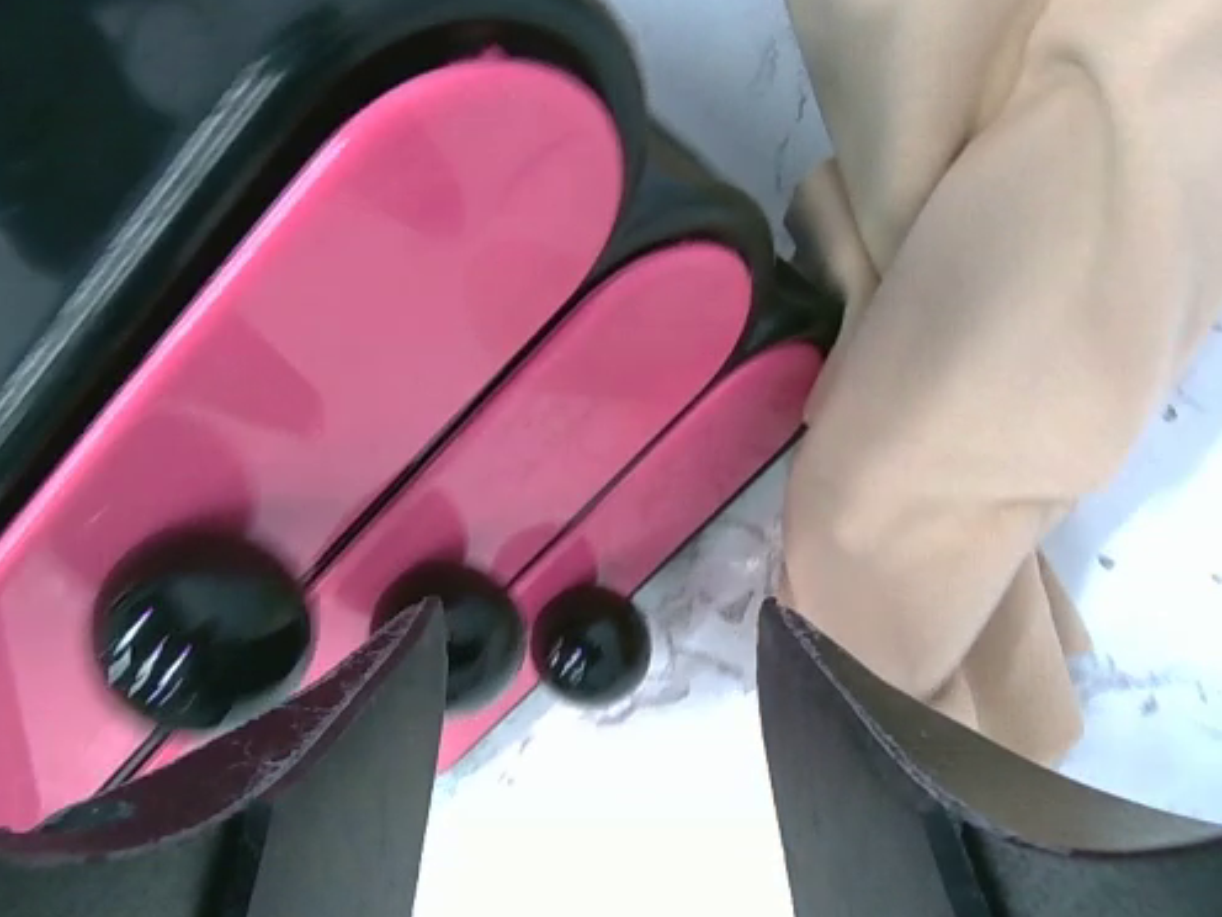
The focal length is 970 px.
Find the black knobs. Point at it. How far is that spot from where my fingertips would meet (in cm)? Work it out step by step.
Where the fingertips would meet: at (599, 630), depth: about 14.9 cm
Black knobs: at (587, 642), depth: about 23.0 cm
Ahead = object depth - fingertip depth = 23.0 - 14.9 = 8.1 cm
Right of the fingertips: about -0.4 cm
Down from the fingertips: about 1.4 cm
Straight-line distance = sqrt(ahead^2 + right^2 + down^2) = sqrt(8.1^2 + (-0.4)^2 + 1.4^2) = 8.2 cm
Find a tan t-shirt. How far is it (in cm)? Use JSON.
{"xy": [986, 272], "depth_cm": 18.6}
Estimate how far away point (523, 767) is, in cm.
28.3
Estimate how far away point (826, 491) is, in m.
0.203
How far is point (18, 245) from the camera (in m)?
0.116
